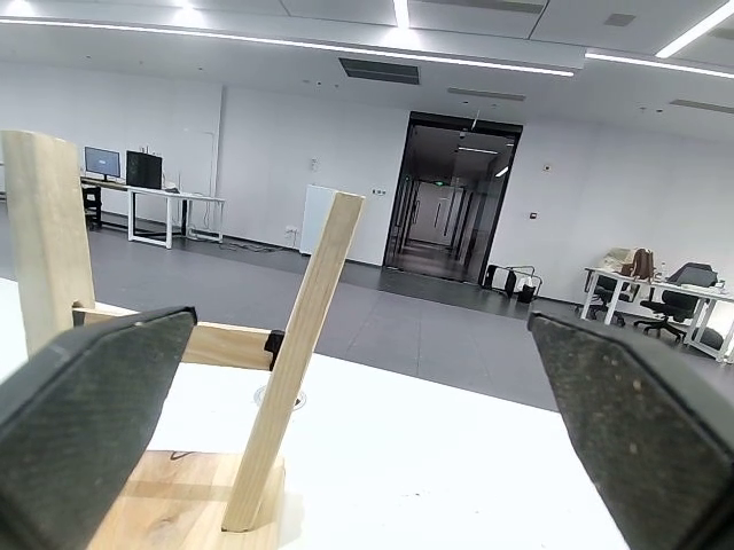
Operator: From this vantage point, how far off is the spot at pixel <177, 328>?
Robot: About 8.6cm.
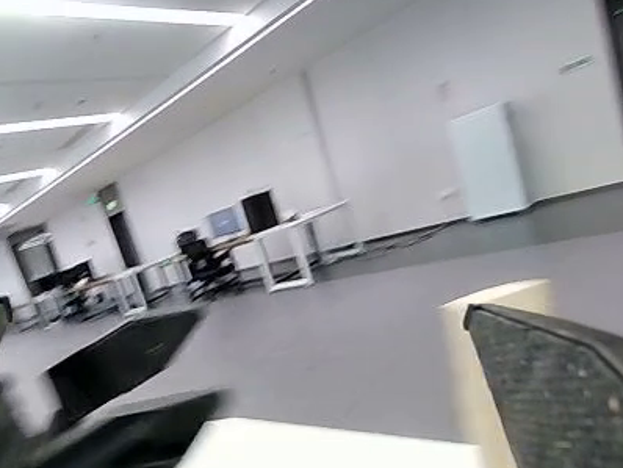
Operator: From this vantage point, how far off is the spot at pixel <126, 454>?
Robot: About 17.0cm.
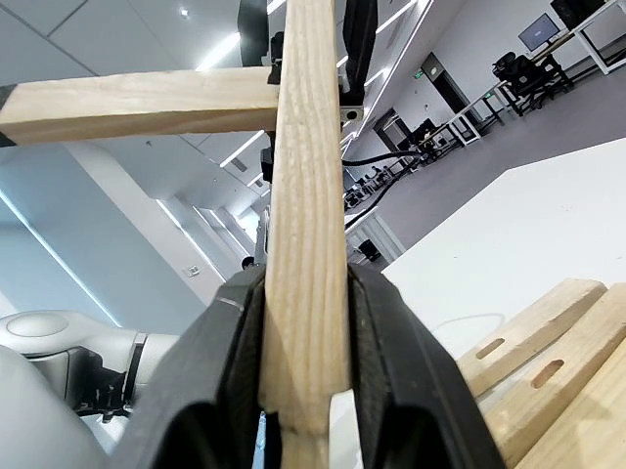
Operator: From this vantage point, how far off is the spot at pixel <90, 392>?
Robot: About 28.1cm.
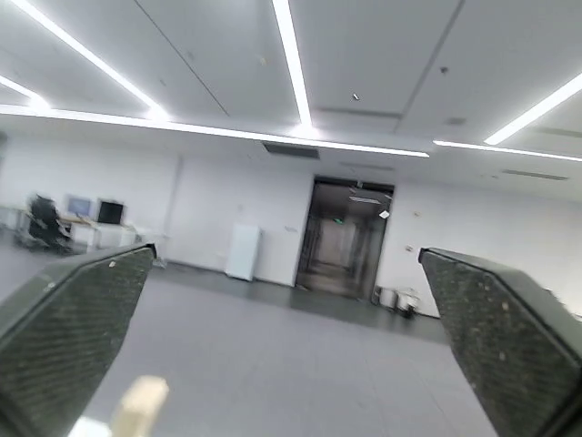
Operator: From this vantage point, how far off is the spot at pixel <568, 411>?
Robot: About 5.8cm.
